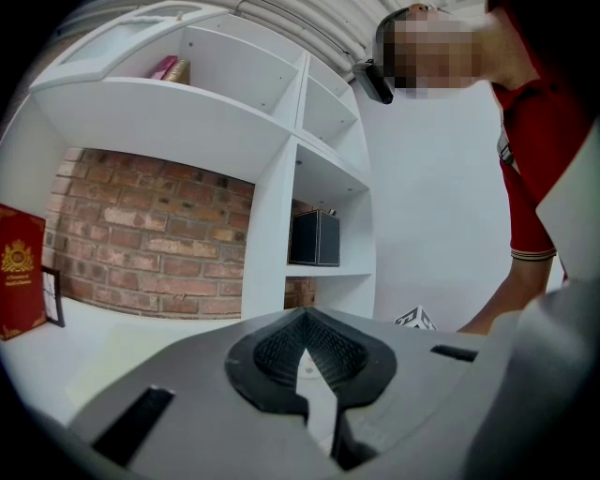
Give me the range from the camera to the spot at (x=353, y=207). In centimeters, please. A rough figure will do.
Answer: Roughly 43 centimeters.
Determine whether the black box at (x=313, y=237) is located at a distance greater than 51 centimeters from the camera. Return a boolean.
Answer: False
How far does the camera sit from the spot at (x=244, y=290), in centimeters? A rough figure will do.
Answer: Estimated at 35 centimeters.
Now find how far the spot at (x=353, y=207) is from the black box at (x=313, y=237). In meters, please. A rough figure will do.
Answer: They're about 0.23 meters apart.
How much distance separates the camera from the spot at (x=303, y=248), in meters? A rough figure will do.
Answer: Somewhere near 0.30 meters.
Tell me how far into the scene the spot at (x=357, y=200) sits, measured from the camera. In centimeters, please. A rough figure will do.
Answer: It's 42 centimeters away.
